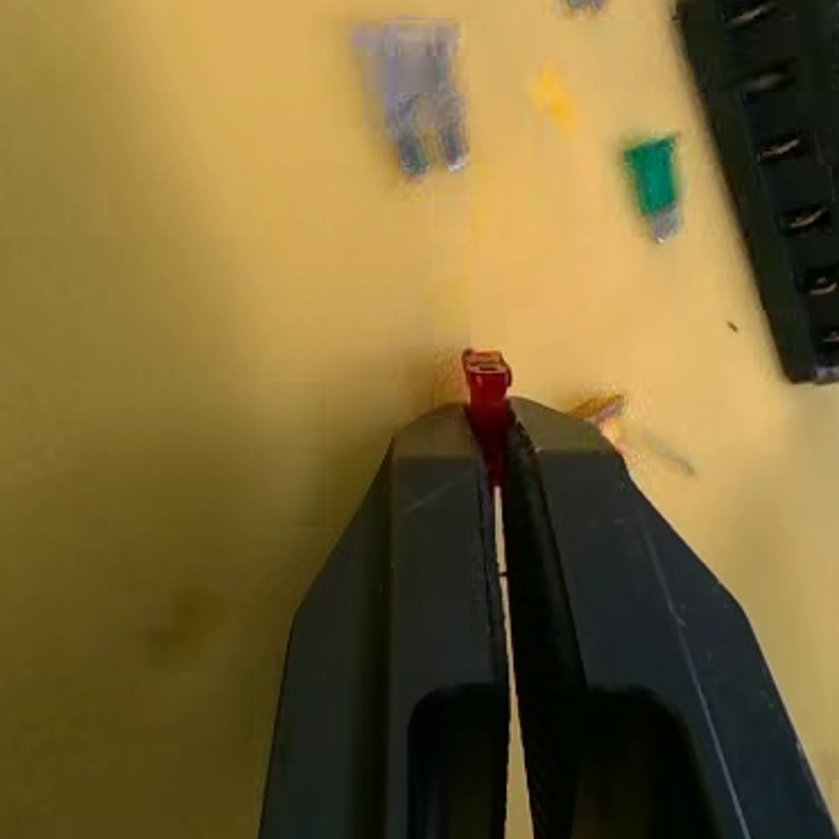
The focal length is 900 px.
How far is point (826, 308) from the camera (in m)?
0.203
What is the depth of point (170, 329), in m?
0.080
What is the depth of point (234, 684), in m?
0.078
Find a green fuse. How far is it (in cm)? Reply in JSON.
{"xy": [652, 159], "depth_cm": 16.9}
